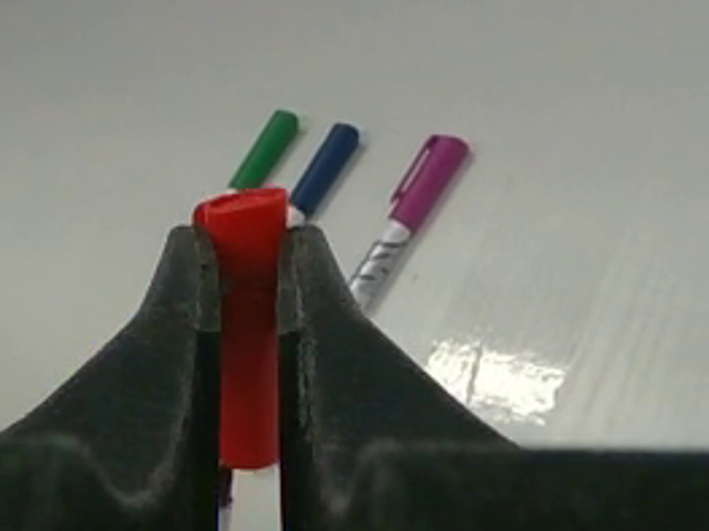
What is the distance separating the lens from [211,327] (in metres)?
0.106

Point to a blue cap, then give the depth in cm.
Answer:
(324, 168), 42.5 cm

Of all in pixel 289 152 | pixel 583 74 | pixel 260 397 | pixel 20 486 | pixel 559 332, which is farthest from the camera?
pixel 289 152

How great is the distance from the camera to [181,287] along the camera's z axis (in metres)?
0.118

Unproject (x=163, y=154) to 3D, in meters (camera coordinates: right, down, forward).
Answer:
(-0.089, -0.052, 0.486)

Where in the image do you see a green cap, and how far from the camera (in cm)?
(265,146), 44.5 cm

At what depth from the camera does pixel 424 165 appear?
0.400m

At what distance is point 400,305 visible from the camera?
0.383 metres

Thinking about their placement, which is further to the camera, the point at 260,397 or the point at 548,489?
the point at 260,397

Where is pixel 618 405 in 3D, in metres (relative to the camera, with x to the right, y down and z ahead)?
(0.078, 0.041, 0.330)

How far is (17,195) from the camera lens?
521 mm

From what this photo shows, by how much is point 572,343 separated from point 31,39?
1.292ft

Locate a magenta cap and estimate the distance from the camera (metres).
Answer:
[427,179], 0.398 metres

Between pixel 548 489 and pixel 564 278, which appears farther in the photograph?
pixel 564 278

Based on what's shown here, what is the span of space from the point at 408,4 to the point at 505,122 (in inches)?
3.68

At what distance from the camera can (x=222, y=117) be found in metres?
0.481

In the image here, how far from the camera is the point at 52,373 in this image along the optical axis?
441 mm

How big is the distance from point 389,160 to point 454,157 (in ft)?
0.104

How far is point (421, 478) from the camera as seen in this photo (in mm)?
35

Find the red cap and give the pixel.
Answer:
(249, 340)

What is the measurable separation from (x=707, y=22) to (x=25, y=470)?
1.289 feet
